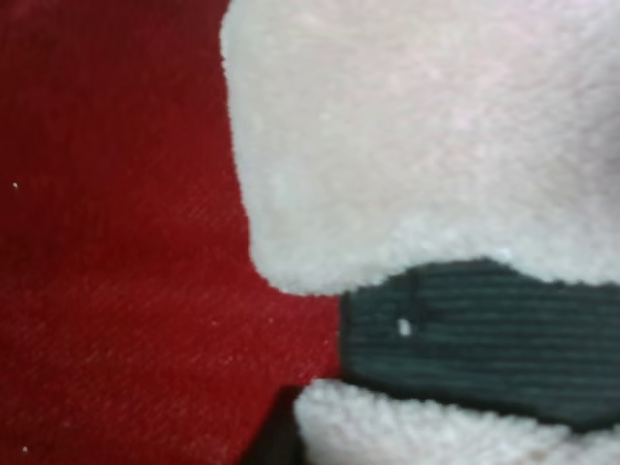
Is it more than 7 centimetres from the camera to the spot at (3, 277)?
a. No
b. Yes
b

